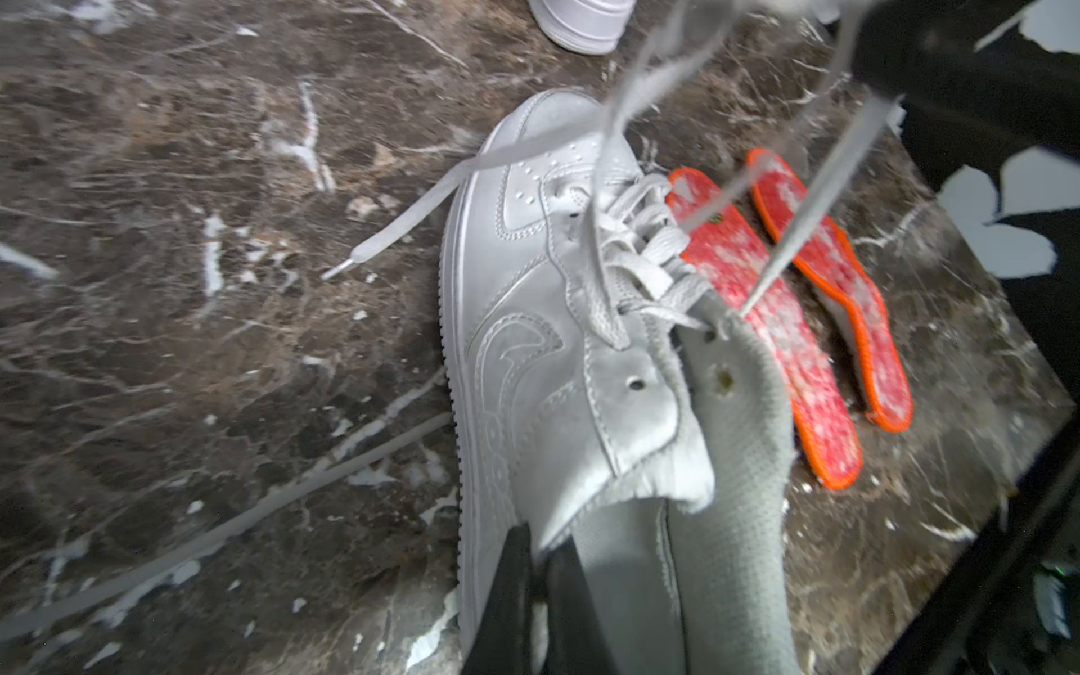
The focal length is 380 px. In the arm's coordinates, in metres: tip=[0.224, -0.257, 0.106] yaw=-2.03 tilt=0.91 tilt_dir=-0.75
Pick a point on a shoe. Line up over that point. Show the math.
Shoe: at (583, 26)
Going straight down, the gripper lands at: (462, 521)
Error right in the picture ≈ 0.064 m
Error up in the picture ≈ 0.314 m
Picture right, in the arm's axes = (cos(yaw), sin(yaw)) = (cos(-2.03), sin(-2.03)) = (-0.443, -0.896)
Picture up, in the arm's axes = (-sin(yaw), cos(yaw)) = (0.896, -0.443)
Move = error right × picture right + error up × picture up = 0.064 × (-0.443, -0.896) + 0.314 × (0.896, -0.443) = (0.253, -0.196) m
Target = tip + move = (0.224, -0.257) + (0.253, -0.196) = (0.477, -0.453) m
Length of the move = √(0.253² + (-0.196)²) = 0.320 m
Lined up already (within 0.02 m)? 0.320 ≥ 0.02, so no
